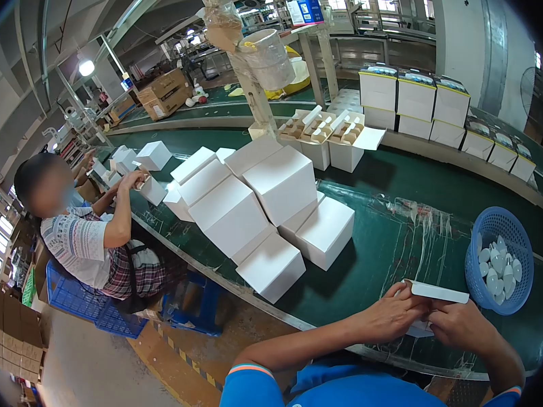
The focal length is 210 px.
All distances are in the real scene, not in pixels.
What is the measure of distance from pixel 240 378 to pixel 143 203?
0.883 m

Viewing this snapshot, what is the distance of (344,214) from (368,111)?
0.447 metres

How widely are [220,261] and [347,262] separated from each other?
35.5cm

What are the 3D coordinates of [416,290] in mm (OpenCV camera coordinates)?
(219, 127, 235)

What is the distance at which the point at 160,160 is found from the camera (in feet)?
3.347

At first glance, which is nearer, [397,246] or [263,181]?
[263,181]

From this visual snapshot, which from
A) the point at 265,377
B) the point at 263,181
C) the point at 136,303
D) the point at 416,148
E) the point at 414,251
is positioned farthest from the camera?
the point at 136,303

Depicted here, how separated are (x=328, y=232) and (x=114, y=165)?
126.3 centimetres

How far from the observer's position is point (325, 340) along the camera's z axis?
263 millimetres

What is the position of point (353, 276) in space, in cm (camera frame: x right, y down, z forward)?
(19.6, 17.1, 44.7)

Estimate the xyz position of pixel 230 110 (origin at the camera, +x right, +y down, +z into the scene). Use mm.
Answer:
(-265, -612, 1249)

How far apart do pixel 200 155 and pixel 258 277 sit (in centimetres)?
33.8

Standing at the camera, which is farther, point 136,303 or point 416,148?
point 136,303

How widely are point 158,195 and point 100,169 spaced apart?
3.392ft

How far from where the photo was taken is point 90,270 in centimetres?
48.8

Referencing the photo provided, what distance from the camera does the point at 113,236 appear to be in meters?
0.463

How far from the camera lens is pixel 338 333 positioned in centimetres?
26.5

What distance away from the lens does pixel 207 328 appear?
3.525 ft

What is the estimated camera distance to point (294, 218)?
457mm

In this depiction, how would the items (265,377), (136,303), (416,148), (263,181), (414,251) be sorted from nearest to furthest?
(265,377), (263,181), (414,251), (416,148), (136,303)

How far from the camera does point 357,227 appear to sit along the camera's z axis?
0.523m

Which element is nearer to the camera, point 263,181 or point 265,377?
point 265,377

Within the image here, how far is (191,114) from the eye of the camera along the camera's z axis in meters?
1.635
